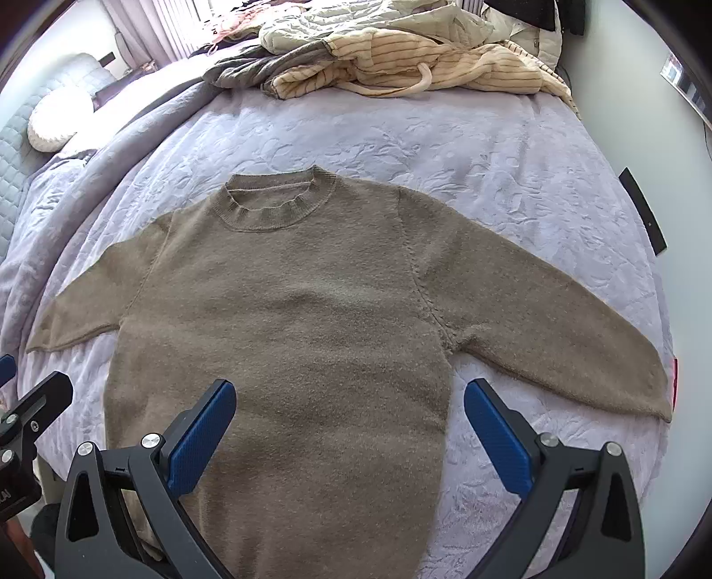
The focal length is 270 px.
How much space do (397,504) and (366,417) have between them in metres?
0.09

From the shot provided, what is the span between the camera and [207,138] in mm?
409

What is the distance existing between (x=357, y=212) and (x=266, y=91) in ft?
1.27

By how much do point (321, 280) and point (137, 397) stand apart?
279 mm

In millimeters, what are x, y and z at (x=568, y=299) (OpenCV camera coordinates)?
(252, -7, 242)

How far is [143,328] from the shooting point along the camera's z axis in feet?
0.94

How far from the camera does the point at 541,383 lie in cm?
21.7

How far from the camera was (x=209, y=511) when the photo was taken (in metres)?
0.20

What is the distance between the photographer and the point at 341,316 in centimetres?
27.2

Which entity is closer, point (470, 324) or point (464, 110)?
point (470, 324)

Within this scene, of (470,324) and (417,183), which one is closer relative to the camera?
(470,324)

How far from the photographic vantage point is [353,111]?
372 millimetres

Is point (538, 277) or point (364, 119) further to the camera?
point (364, 119)

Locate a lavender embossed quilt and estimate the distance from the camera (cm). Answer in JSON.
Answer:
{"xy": [445, 147], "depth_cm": 33.7}

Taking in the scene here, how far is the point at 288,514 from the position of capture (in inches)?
7.77

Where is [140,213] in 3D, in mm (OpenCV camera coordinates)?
(-369, -162, 363)

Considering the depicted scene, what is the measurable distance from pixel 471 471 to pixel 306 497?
0.15 metres

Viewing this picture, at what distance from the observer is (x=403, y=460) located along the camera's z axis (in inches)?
8.34
